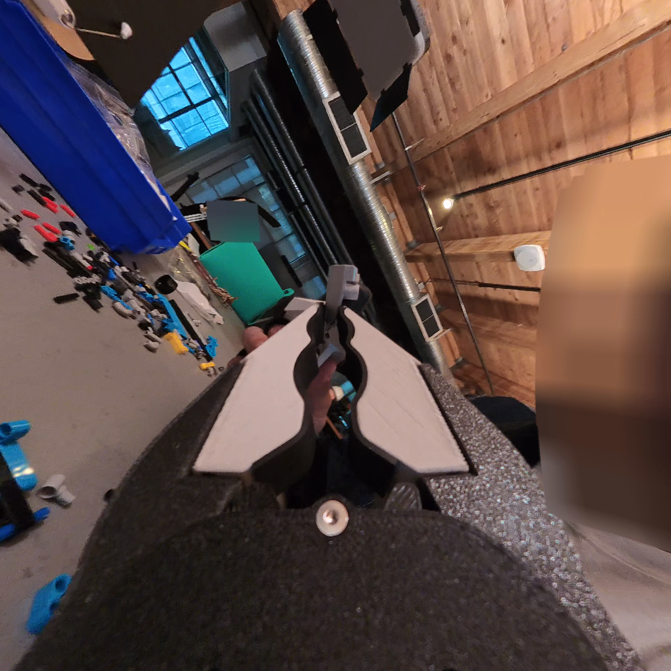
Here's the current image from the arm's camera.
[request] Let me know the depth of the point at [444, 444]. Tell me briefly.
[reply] From the lens, the point at [444, 444] is about 69 mm away.
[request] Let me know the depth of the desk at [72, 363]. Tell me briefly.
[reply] From the lens, the desk at [72, 363] is about 206 mm away.
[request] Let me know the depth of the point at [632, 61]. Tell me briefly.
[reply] From the lens, the point at [632, 61] is about 1708 mm away.
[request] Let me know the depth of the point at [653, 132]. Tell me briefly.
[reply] From the lens, the point at [653, 132] is about 1808 mm away.
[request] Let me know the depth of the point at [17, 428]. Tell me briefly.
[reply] From the lens, the point at [17, 428] is about 129 mm away.
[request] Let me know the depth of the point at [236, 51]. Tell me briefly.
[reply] From the lens, the point at [236, 51] is about 4329 mm away.
